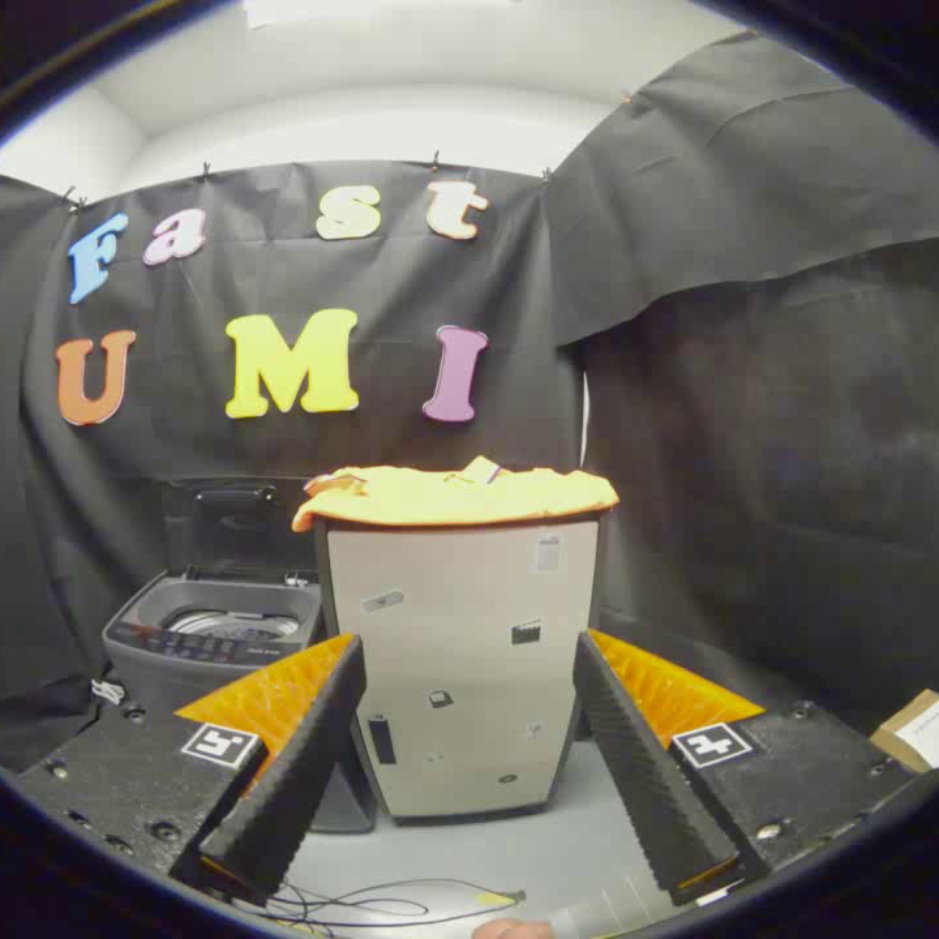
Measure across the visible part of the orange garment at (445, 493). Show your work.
Actual span ≈ 39.4 cm
Edge pixels: (301, 503), (610, 483)
Span in pixels = √((610 - 301)² + (503 - 483)²) = 310 px
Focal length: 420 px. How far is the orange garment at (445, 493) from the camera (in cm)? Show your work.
Depth = focal length × actual span / span in pixels = 420 × 39.4 / 310 = 53.4 cm
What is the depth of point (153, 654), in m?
0.430
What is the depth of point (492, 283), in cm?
107.3
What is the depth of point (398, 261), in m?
1.012
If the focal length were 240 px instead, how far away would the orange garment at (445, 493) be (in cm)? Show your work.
Depth = focal length × actual span / span in pixels = 240 × 39.4 / 310 = 30.5 cm
